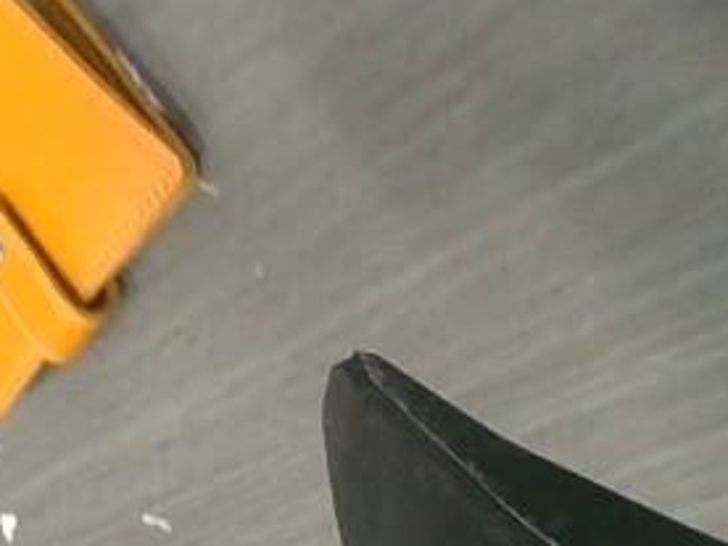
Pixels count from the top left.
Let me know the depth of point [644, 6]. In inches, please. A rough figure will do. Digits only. 7
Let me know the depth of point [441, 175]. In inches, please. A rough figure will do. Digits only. 9
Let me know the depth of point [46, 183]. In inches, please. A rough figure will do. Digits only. 10
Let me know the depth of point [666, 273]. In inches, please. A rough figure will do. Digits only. 8
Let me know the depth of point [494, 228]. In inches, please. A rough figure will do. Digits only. 8
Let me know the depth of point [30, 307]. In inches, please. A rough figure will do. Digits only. 10
